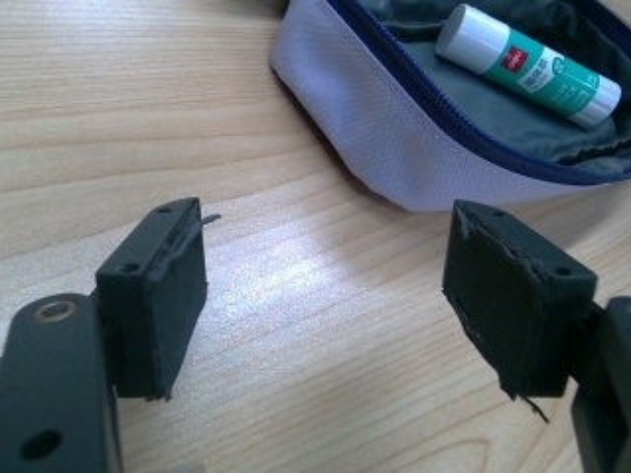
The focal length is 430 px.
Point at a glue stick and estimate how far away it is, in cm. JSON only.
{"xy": [527, 64], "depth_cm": 21.1}
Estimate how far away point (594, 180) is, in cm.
14.8
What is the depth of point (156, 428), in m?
0.097
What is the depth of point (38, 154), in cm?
12.1
